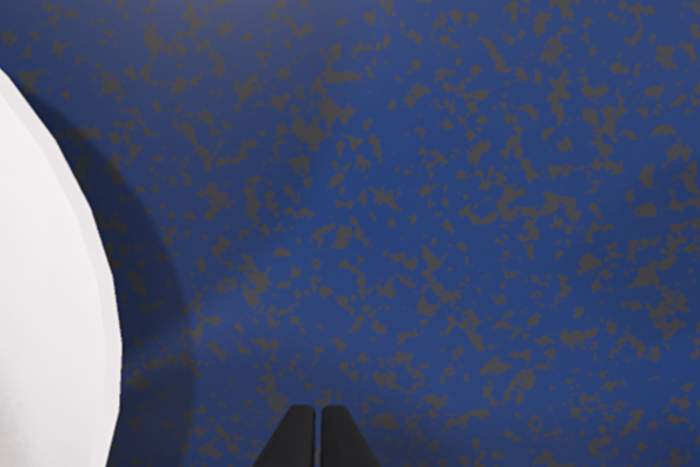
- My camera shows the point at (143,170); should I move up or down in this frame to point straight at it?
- up
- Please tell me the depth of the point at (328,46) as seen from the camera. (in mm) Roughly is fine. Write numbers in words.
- one hundred fifty-five millimetres
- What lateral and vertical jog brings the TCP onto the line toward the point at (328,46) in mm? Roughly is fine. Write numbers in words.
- two millimetres right, sixty-three millimetres up
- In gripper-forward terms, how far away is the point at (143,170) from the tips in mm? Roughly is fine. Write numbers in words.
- sixty-two millimetres
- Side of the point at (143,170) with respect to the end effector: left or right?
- left
